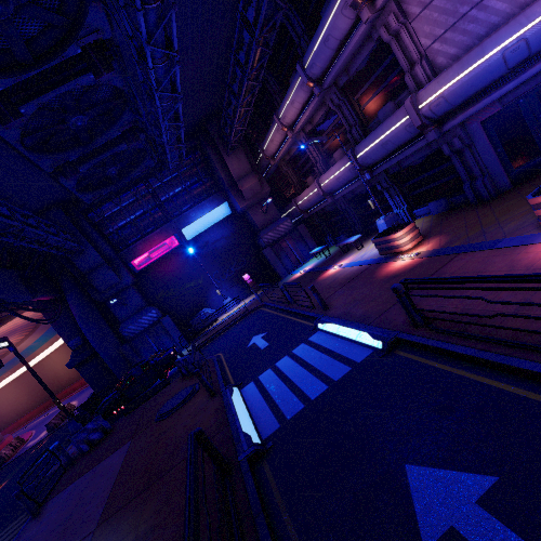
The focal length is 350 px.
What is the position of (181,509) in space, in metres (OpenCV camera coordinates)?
(-1.73, 4.66, 6.51)

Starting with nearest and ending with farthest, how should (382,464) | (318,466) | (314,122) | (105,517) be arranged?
(382,464)
(318,466)
(105,517)
(314,122)

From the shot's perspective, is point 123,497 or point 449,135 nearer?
point 123,497

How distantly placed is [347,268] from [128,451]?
1188 centimetres

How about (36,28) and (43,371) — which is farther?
(43,371)

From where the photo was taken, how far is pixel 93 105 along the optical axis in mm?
15422

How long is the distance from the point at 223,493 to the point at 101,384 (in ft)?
82.4

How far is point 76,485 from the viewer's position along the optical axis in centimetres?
1184

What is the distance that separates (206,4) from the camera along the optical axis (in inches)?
599

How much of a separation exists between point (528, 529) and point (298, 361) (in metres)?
7.48

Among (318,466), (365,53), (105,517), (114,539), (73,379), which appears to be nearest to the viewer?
(318,466)

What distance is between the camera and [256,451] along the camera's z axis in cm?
679

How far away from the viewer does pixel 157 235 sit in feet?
93.8

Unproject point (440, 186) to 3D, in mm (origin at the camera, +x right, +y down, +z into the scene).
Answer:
(7557, -3654, 15310)

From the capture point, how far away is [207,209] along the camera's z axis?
1163 inches

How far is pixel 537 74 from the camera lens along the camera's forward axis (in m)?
11.2

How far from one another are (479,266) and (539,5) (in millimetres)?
7609

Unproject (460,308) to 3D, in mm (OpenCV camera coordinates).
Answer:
(3947, 815, 6995)

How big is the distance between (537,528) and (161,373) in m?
18.6

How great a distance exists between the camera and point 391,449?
4.92 metres

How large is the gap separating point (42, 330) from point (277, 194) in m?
43.3

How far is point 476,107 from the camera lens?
11.3 metres
